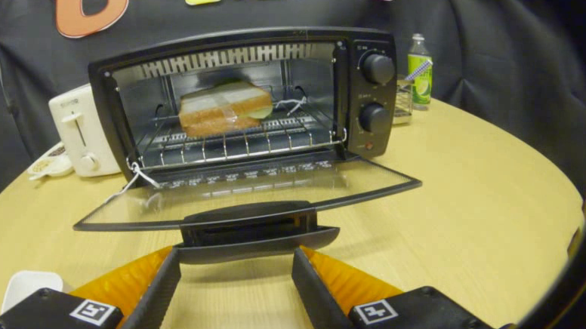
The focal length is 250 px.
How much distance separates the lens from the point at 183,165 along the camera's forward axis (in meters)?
0.291

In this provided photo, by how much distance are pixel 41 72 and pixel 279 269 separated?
0.970m

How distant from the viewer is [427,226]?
0.229m

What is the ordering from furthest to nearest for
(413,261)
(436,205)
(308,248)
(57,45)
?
(57,45) > (436,205) > (413,261) > (308,248)

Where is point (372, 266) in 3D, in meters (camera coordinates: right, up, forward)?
(0.075, -0.101, 0.194)

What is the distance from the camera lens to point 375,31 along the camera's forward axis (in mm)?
233

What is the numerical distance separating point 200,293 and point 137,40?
766mm

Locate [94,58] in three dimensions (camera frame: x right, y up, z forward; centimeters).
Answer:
(-58.6, 38.8, 51.1)

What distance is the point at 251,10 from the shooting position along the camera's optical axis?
60.5cm

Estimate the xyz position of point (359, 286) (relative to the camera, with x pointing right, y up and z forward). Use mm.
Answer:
(35, -65, 101)

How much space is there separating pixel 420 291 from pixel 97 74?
31.4 cm

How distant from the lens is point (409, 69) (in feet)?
1.734

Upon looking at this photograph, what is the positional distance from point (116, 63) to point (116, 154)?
121mm

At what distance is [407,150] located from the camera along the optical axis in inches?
14.37

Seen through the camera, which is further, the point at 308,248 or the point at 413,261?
the point at 413,261

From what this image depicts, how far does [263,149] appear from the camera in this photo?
1.028 ft

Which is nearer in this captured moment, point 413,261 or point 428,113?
point 413,261

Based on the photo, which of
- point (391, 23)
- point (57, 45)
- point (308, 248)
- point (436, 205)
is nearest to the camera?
point (308, 248)

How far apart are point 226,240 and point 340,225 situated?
0.442 ft

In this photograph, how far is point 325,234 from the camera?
0.148 metres

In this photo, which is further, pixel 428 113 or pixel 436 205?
pixel 428 113

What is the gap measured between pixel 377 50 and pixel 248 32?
14.5cm

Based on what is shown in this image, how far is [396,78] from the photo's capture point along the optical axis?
0.262m
